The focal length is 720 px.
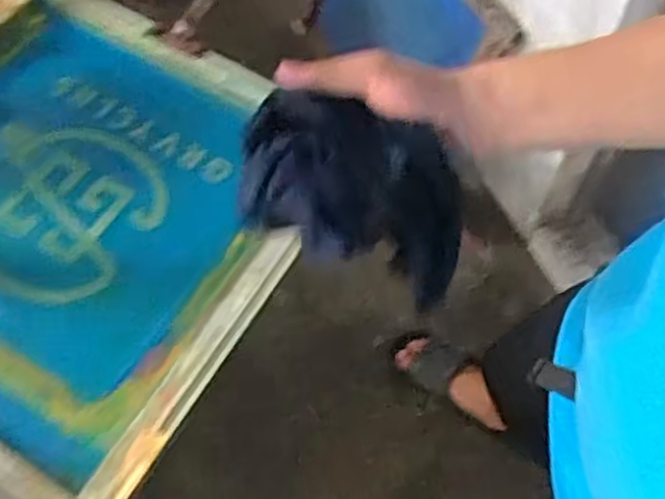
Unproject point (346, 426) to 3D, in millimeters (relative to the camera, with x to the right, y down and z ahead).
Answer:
(30, 347, 1457)

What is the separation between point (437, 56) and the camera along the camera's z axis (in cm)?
174.5

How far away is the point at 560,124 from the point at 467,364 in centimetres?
94.8

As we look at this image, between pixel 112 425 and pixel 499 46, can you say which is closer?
pixel 112 425

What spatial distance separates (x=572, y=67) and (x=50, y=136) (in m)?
0.666

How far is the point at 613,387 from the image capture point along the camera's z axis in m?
0.412

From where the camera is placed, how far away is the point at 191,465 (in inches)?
54.55

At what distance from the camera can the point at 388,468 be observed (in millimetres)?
1455

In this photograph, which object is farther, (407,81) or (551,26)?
(551,26)

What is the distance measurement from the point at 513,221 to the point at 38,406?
1049 mm

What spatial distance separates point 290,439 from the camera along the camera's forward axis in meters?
1.436

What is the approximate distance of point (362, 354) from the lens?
57.53 inches

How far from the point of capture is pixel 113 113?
918 millimetres

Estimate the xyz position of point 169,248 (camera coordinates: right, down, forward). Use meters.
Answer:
(-0.189, -0.002, 0.847)

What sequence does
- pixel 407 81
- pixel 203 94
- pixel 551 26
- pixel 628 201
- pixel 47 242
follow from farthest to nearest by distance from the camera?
pixel 628 201, pixel 551 26, pixel 203 94, pixel 47 242, pixel 407 81

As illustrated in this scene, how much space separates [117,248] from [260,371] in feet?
2.100

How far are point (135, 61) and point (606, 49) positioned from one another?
0.657m

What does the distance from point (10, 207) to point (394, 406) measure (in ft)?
2.893

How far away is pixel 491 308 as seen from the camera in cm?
153.6

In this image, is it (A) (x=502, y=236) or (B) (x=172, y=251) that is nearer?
(B) (x=172, y=251)

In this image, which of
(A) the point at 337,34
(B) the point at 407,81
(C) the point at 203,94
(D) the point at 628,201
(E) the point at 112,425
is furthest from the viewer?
(A) the point at 337,34

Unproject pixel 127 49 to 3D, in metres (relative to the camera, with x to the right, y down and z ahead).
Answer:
(-0.269, -0.265, 0.936)

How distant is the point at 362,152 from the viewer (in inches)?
17.81
